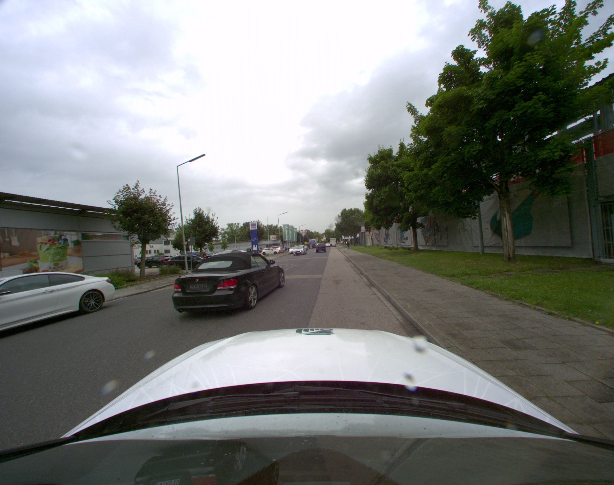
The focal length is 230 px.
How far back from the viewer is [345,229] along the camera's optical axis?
6218 cm

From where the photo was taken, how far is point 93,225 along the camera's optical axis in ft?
53.1

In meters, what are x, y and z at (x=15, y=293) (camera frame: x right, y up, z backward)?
(-6.84, -1.20, -5.31)

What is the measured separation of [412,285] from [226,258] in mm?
5304

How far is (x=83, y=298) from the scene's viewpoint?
6668mm

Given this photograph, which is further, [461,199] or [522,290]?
[461,199]

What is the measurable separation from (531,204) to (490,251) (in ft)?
12.0

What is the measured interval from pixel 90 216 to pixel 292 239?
148ft

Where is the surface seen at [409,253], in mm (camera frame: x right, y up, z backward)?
(7409, -940, -17308)

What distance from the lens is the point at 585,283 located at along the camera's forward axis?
4.89 m

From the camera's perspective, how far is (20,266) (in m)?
12.2

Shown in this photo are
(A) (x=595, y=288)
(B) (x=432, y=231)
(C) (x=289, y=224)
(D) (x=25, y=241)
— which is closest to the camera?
(A) (x=595, y=288)

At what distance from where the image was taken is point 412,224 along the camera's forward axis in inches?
669

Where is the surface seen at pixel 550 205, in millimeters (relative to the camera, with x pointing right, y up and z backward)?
(9617, 1426, -9220)

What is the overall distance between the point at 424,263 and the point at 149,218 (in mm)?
17595

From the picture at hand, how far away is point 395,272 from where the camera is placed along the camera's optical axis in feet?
31.7

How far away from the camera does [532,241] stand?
1019 centimetres

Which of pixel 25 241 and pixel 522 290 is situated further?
pixel 25 241

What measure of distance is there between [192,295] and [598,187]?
12.4m

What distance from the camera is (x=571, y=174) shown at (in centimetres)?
834

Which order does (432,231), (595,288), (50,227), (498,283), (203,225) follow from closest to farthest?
(595,288) → (498,283) → (50,227) → (432,231) → (203,225)

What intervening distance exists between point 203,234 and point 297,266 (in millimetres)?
14741

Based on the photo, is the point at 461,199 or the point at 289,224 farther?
the point at 289,224
